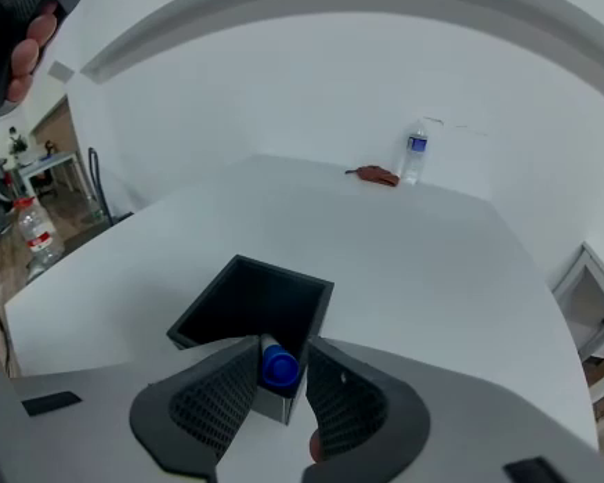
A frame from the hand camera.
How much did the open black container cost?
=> The photo can't show what it cost, so I can't tell.
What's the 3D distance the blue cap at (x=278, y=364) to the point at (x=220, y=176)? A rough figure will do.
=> 0.65 m
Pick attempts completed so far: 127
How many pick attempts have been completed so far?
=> 127 pick attempts
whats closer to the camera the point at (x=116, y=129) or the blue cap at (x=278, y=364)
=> the blue cap at (x=278, y=364)
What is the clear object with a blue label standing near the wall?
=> It is a plastic bottle.
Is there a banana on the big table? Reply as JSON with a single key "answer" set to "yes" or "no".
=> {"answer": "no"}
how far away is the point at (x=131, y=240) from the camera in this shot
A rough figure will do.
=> 0.34 m
